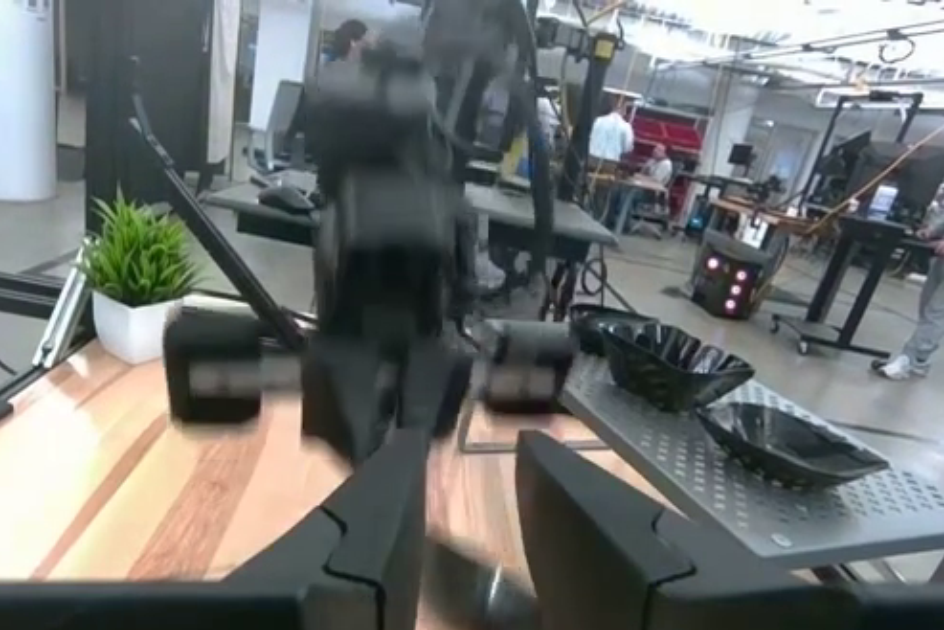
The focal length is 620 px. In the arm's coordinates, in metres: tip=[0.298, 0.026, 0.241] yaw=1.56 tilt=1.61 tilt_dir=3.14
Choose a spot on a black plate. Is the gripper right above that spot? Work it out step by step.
Black plate: at (738, 422)
Going straight down, the gripper lands: below the picture
Error right in the picture ≈ 0.226 m
Error up in the picture ≈ 0.276 m
Picture right, in the arm's axes = (cos(yaw), sin(yaw)) = (cos(1.56), sin(1.56)) = (0.011, 1.000)
Picture up, in the arm's axes = (-sin(yaw), cos(yaw)) = (-1.000, 0.011)
Move = error right * picture right + error up * picture up = 0.226 * (0.011, 1.000) + 0.276 * (-1.000, 0.011) = (-0.274, 0.229) m
Goal = tip + move = (0.298, 0.026) + (-0.274, 0.229) = (0.024, 0.255) m
Distance to move = sqrt((-0.274)^2 + 0.229^2) = 0.357 m
Lined up (within 0.02 m)? 0.357 >= 0.02, so no
